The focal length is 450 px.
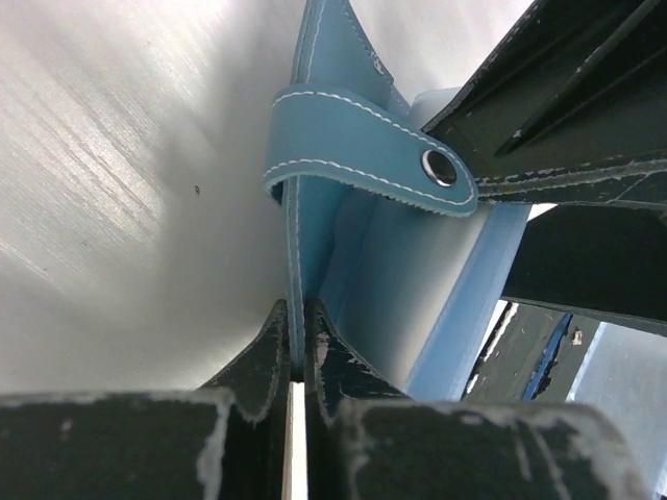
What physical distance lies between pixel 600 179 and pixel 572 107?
0.018 m

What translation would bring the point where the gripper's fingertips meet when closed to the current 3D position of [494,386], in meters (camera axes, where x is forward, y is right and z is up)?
(0.107, 0.101, -0.057)

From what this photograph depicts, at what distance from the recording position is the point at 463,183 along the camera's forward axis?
0.104 m

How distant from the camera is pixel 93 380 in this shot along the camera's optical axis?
113mm

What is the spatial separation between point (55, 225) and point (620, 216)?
0.173 meters

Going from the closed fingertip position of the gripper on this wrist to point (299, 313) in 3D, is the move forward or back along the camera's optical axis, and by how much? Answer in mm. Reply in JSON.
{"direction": "back", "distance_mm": 37}

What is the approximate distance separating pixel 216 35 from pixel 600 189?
102 mm

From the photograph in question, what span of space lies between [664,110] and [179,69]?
0.109m

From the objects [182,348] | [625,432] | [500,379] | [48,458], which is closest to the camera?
[48,458]

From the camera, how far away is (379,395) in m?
0.075

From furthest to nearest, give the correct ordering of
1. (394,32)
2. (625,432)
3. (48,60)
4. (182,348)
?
(625,432)
(394,32)
(182,348)
(48,60)

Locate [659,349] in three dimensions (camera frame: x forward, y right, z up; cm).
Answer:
(46.8, 32.5, -10.0)

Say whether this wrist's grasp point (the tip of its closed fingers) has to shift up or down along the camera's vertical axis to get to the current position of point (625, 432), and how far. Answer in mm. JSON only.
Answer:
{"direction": "down", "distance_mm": 151}

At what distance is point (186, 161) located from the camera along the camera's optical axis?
12.2 centimetres

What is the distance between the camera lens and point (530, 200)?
103mm

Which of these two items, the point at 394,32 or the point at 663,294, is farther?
the point at 394,32

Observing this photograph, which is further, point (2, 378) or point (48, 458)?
point (2, 378)

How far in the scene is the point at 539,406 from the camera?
34 millimetres

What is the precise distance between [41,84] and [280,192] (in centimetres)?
5.9

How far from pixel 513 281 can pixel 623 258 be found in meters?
0.034

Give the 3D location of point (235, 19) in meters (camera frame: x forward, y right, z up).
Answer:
(0.126, -0.028, 0.065)

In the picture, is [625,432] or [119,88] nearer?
[119,88]

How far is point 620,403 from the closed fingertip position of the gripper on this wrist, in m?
0.388

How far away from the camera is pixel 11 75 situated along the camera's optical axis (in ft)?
0.304

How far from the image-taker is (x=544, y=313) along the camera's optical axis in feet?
0.927

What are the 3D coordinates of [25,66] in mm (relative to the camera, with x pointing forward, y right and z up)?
(94, -68, 41)

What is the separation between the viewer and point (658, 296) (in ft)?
0.472
